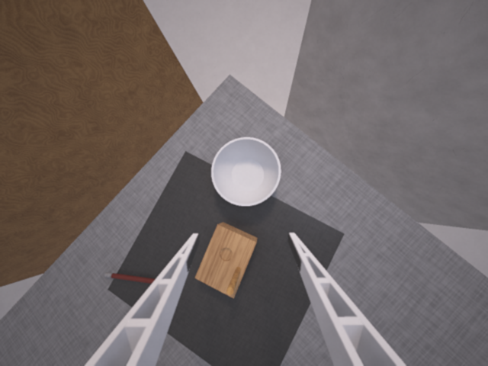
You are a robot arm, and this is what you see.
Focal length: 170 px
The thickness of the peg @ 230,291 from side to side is 0.008 m.
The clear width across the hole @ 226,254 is 0.020 m.
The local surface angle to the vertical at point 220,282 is 90 degrees.
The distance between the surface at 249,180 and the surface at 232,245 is 0.111 m.
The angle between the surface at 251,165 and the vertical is 88 degrees.
